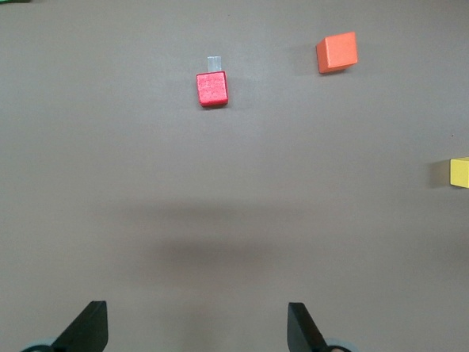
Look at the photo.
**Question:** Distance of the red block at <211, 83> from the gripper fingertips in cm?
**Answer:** 44.0 centimetres

